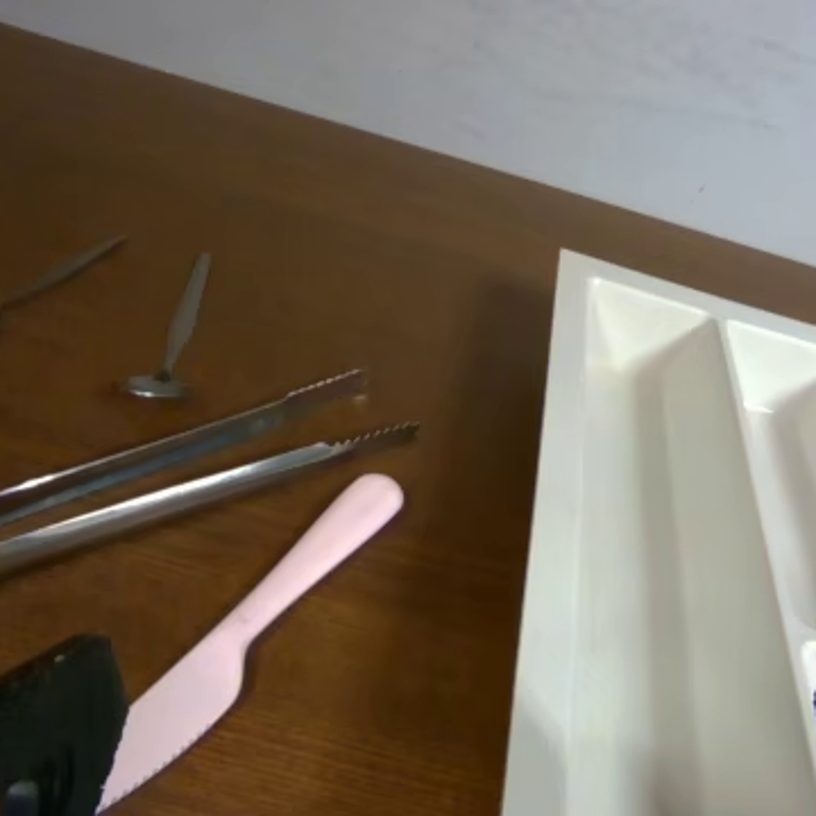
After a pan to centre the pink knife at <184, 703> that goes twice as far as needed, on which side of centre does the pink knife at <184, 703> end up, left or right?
Right.
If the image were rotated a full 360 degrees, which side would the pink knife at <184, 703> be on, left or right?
Left.
